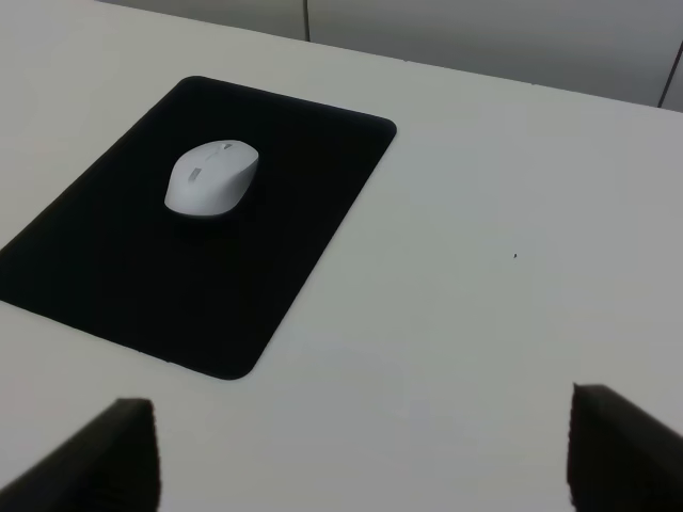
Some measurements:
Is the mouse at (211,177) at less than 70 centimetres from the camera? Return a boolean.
true
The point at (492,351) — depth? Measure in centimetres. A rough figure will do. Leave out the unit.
45
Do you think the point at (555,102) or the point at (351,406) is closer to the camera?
point at (351,406)
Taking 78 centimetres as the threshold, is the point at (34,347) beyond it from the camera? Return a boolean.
false
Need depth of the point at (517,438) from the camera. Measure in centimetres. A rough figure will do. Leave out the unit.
41
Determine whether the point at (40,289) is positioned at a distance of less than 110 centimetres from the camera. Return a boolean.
true
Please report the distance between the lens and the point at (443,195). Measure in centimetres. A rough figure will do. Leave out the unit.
55
